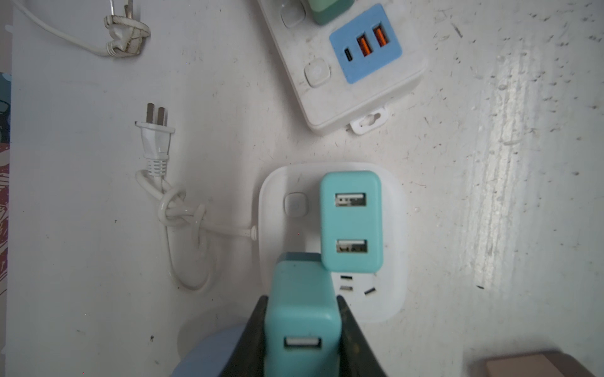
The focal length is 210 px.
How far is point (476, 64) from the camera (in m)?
0.139
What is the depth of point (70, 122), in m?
0.245
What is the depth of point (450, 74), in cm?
14.3
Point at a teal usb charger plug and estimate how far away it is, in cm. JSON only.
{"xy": [351, 190], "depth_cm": 9.0}
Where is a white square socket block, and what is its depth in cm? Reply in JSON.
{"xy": [338, 104], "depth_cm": 13.4}
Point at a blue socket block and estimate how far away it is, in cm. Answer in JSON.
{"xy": [355, 37], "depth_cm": 13.0}
